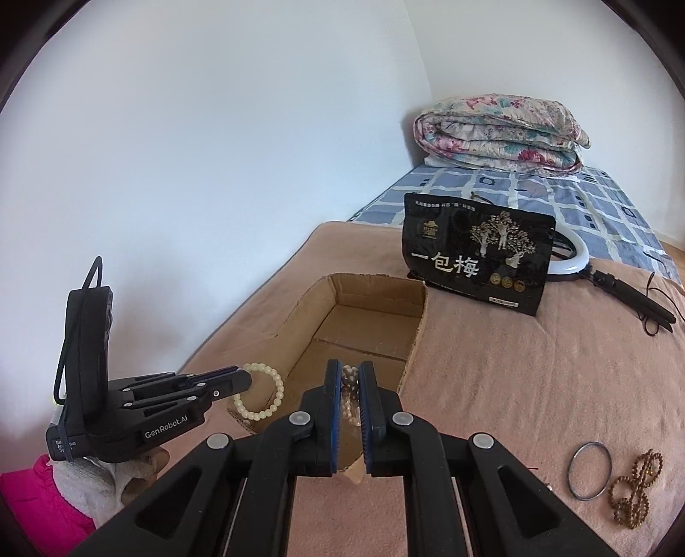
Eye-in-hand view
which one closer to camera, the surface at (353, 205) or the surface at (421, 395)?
surface at (421, 395)
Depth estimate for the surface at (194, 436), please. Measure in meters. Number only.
0.307
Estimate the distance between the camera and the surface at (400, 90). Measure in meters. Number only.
0.846
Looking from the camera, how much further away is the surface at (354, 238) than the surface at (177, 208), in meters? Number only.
0.230
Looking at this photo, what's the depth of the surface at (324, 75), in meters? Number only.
0.530
